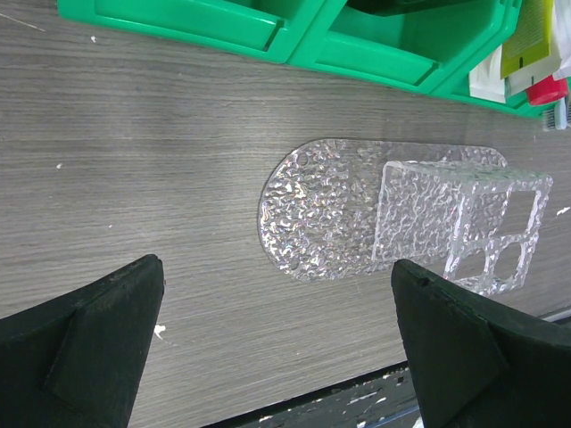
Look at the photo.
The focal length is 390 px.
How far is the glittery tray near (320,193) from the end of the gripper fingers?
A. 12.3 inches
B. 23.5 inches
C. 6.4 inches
C

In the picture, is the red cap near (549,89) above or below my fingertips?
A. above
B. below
A

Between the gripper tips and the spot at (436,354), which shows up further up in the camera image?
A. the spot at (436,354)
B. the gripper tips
B

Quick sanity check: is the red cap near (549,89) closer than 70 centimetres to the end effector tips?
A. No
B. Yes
B

